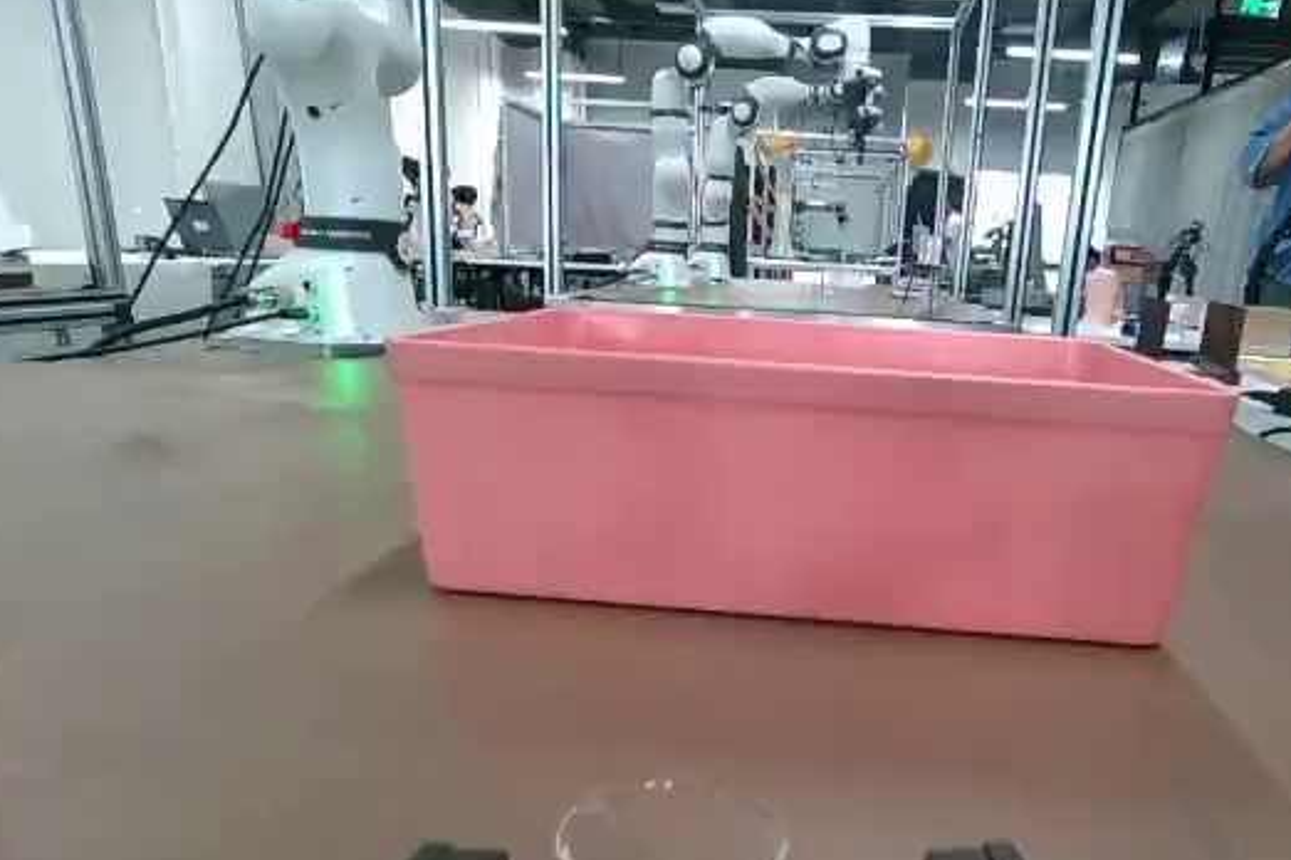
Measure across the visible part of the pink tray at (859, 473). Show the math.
Actual span ~ 30.0 cm
Opposite edges: (407, 436), (1203, 498)
Span in pixels = sqrt((1203 - 407)**2 + (498 - 436)**2) = 798 px
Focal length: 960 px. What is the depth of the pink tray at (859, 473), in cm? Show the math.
Depth = focal length * actual span / span in pixels = 960 * 30.0 / 798 = 36.1 cm
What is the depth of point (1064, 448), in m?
0.35
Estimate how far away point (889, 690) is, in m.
0.33
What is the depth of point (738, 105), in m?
3.69
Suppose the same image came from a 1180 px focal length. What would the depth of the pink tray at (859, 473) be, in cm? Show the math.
Depth = focal length * actual span / span in pixels = 1180 * 30.0 / 798 = 44.4 cm
